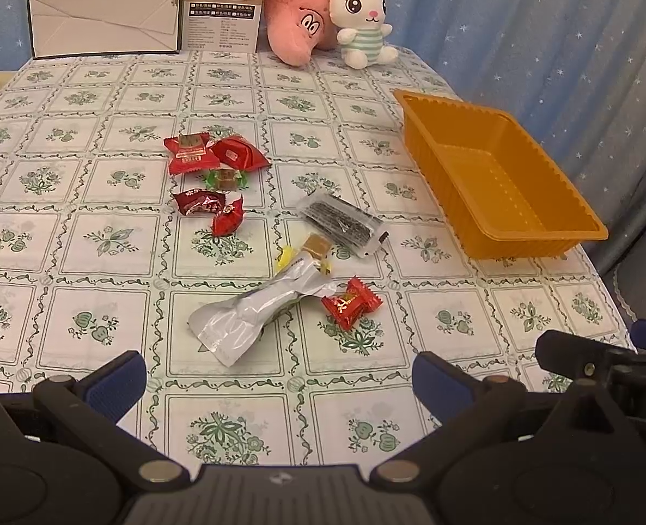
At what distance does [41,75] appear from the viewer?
1.556ft

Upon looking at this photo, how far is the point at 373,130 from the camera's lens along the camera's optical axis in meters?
0.53

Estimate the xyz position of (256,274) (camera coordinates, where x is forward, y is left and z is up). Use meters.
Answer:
(0.338, 0.055, -0.010)

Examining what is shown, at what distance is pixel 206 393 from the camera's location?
0.26 metres

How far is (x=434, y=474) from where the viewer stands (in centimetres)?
6.2

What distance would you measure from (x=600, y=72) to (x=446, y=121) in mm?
770

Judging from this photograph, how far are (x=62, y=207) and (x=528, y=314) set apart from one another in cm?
47.6

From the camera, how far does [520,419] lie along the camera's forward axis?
83 millimetres

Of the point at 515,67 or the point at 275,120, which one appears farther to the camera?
the point at 515,67

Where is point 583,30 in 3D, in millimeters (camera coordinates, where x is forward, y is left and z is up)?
(778, -706, 594)

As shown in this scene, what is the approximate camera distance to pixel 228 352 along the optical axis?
27.1cm

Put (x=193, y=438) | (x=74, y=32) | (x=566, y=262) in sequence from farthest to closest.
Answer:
1. (x=74, y=32)
2. (x=566, y=262)
3. (x=193, y=438)

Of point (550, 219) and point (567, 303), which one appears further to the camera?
point (550, 219)

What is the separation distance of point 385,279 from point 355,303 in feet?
0.19

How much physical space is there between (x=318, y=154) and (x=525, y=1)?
2.524ft

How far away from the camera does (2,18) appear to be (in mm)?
750

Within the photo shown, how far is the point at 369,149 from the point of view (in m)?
0.50

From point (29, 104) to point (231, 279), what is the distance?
0.41 meters

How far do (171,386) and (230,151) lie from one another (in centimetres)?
25.7

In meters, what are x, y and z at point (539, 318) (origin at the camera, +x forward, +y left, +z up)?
(0.379, -0.227, -0.059)

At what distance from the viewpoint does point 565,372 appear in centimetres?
15.4

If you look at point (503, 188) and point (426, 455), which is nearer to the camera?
point (426, 455)

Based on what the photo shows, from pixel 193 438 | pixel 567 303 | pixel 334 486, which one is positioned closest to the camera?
pixel 334 486
